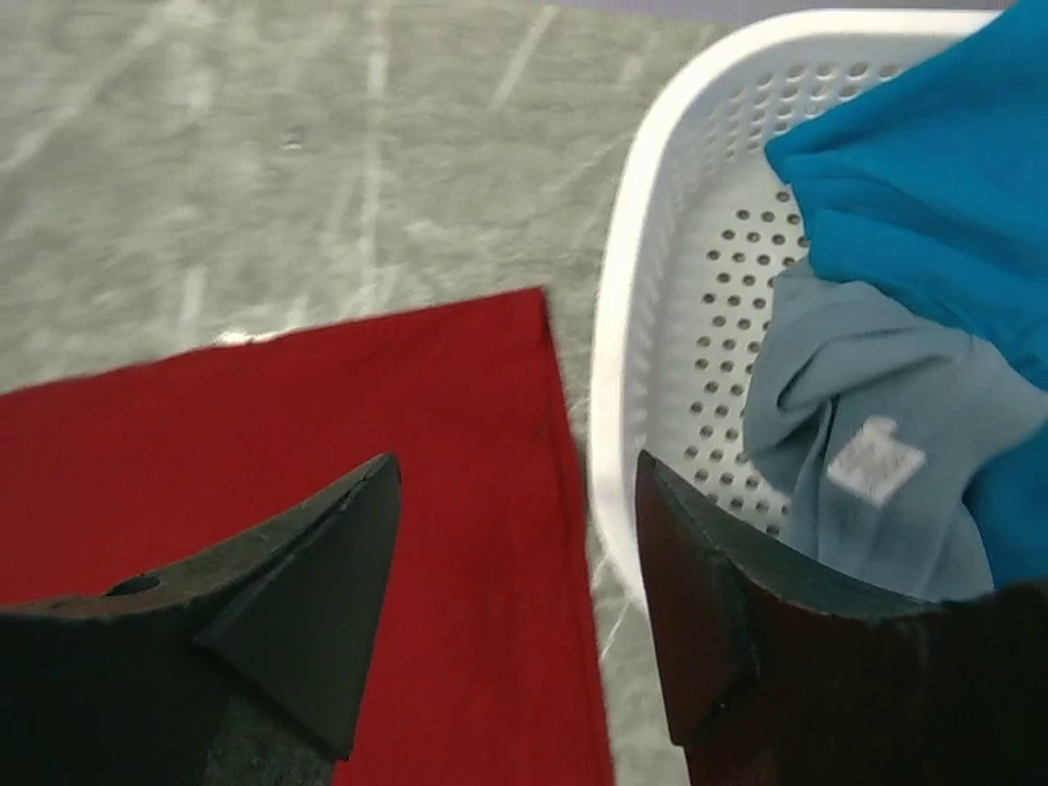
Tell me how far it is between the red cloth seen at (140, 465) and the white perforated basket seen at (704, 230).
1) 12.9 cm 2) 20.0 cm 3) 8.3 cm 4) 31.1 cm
4
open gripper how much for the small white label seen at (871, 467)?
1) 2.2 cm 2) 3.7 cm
1
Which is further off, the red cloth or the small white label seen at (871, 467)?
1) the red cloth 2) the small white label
1
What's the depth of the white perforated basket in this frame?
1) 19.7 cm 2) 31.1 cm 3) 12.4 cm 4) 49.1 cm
2
